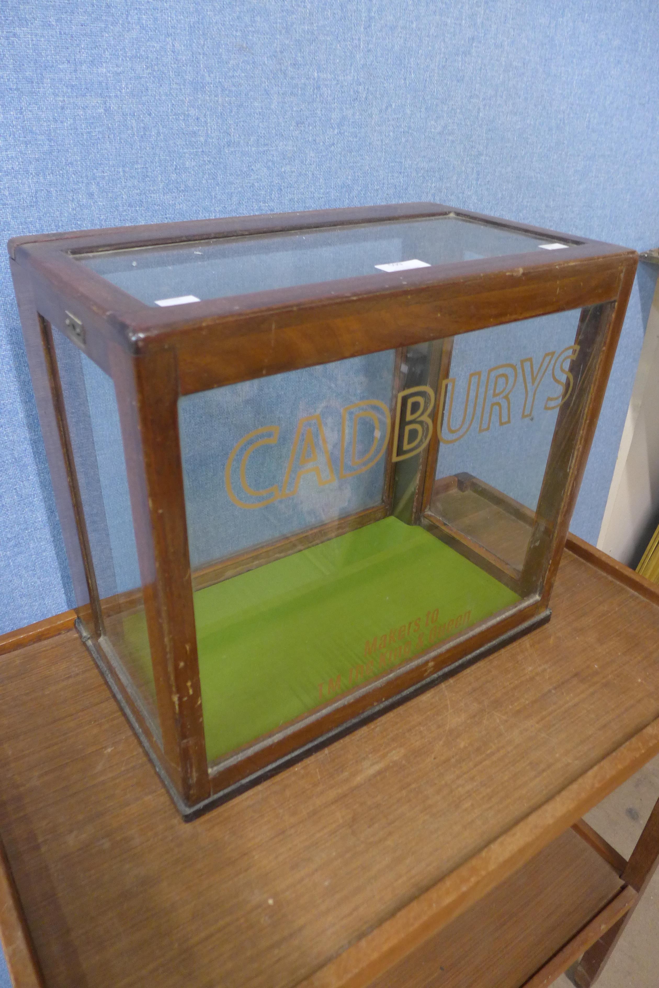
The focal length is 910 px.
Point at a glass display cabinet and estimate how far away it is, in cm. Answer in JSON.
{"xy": [310, 459], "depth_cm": 78.8}
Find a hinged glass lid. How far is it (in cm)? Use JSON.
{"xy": [302, 258], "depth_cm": 82.0}
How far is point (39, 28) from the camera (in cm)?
82.0
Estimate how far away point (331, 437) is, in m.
0.799
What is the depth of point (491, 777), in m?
0.887
